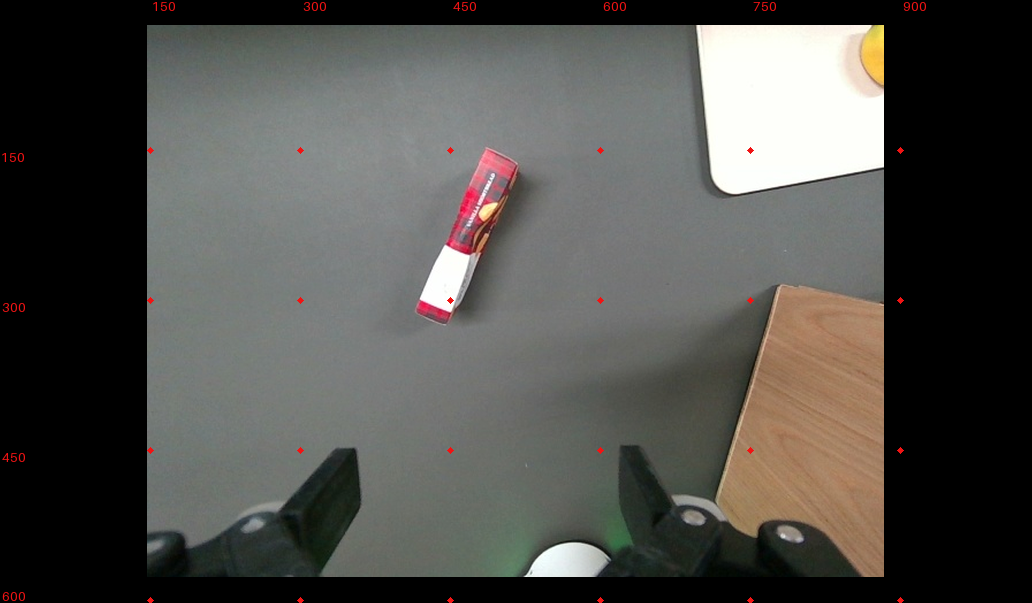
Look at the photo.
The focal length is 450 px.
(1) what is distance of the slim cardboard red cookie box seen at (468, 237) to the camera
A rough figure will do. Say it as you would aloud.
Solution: five hundred forty-three millimetres
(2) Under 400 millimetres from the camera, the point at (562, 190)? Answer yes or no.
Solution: no
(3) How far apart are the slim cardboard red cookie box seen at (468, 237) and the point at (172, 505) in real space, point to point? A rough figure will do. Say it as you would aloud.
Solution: six hundred thirty-six millimetres
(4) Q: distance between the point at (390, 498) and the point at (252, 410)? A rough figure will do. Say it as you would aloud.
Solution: two hundred forty-seven millimetres
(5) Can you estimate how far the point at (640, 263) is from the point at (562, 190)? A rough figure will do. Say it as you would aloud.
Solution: one hundred fifty-one millimetres
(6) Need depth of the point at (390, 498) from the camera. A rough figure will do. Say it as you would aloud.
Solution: six hundred ninety-four millimetres
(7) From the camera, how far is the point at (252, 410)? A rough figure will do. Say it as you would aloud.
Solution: six hundred sixty-five millimetres
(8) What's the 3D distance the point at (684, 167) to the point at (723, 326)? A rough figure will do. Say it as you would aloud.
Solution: two hundred thirty-five millimetres
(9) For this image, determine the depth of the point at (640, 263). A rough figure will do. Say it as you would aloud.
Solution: six hundred twenty-nine millimetres
